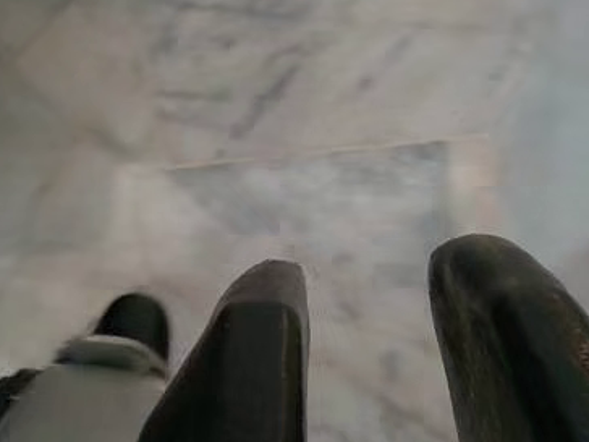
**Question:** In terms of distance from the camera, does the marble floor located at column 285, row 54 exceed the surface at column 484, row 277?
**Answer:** yes

